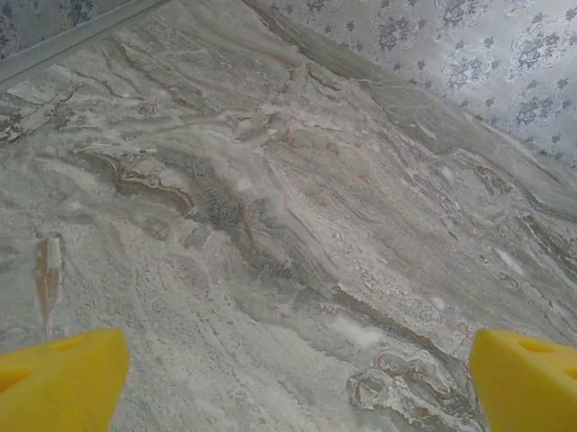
Prompt: How far from the camera would you say the spot at pixel 268,198 is in cm?
Response: 27.6

Prompt: How far does the camera sit from the spot at pixel 468,46 in cm?
Response: 47.3

Prompt: What's the range from the camera to the spot at pixel 482,381 in cm?
Response: 8.9

